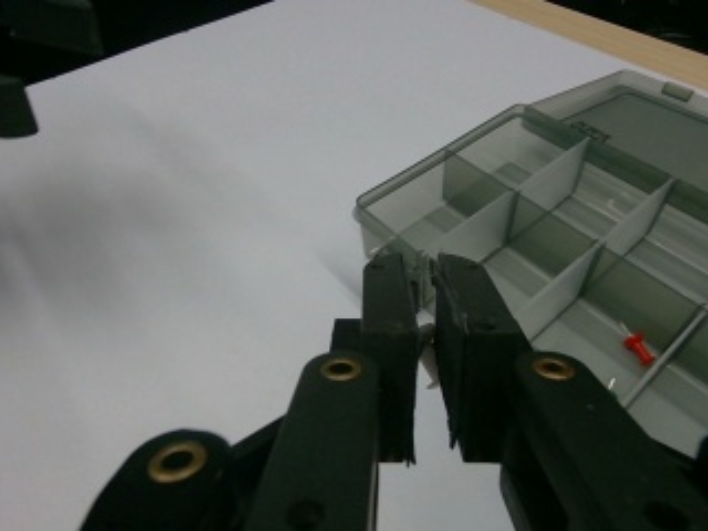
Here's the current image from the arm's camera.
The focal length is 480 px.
I'd like to know the distance between the point at (87, 138) and the organiser box located at (622, 275). Roughly is fine.
=> About 37 centimetres.
From this vantage point, how far off is the small red pin located at (640, 352)? Roughly is fine.
=> About 21 centimetres.
In this picture, how far from the camera is the point at (487, 359)? Roughly is fine.
=> About 7 centimetres.
Distance between the point at (574, 164) and the small red pin located at (640, 352) please
Roughly is fine.
=> About 11 centimetres.
Estimate how far from the lens the organiser box located at (622, 275) is. Roughly is fine.
=> About 21 centimetres.
Let me know the depth of the point at (574, 164). Roughly is fine.
=> About 26 centimetres.
